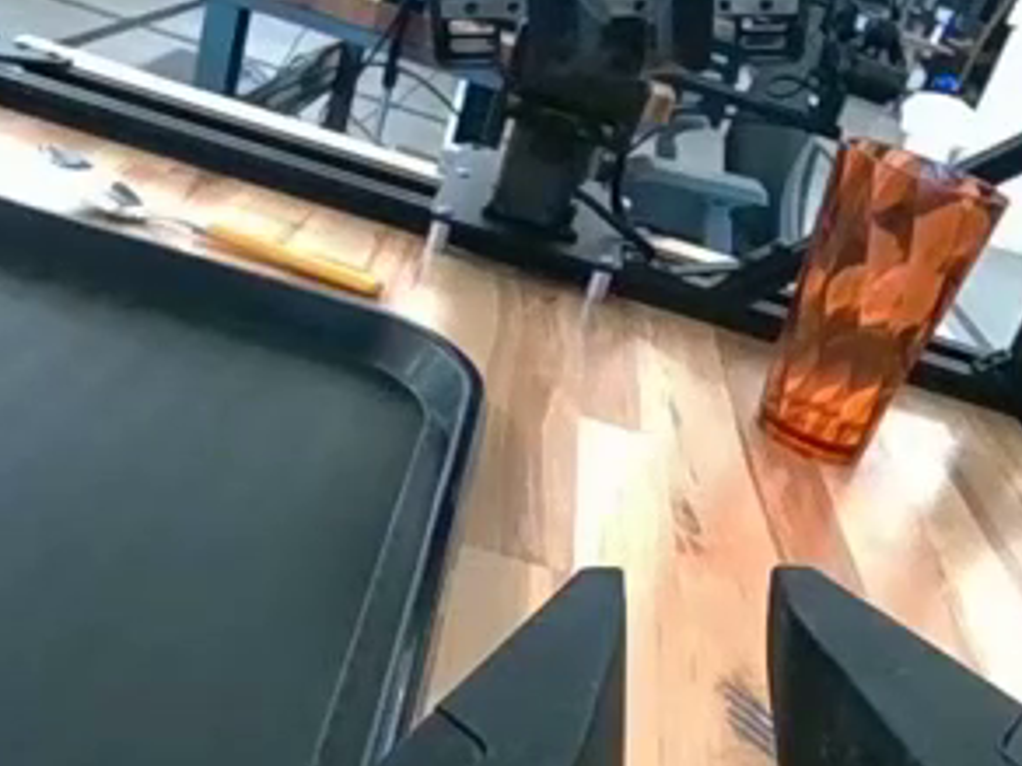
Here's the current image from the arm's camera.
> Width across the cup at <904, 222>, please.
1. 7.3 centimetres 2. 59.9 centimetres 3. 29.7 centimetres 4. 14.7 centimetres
1. 7.3 centimetres
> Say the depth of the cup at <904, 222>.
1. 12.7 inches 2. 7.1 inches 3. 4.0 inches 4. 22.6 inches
4. 22.6 inches
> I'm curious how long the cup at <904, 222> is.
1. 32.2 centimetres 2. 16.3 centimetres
2. 16.3 centimetres
